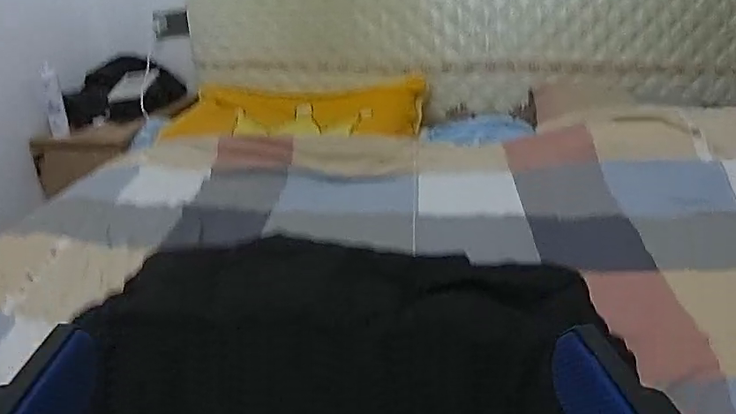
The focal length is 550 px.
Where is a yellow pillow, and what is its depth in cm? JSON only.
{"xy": [385, 109], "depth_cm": 125.3}
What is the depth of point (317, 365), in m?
0.414
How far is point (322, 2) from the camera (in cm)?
141.4
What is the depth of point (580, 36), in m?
1.211
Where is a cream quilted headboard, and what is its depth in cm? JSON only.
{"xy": [493, 10], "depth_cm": 127.3}
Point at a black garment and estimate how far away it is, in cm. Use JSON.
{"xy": [292, 392], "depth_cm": 39.9}
